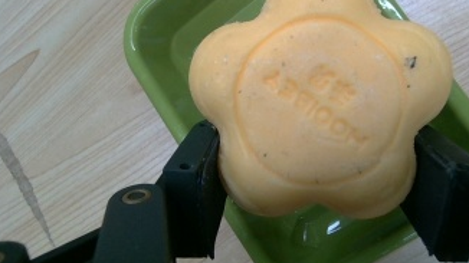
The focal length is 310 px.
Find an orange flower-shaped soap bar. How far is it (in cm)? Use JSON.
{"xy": [321, 78], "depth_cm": 6.2}
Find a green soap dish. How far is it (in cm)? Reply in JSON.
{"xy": [310, 246], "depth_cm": 12.6}
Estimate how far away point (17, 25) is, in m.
0.180
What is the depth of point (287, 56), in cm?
6.3
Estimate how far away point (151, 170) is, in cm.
16.4
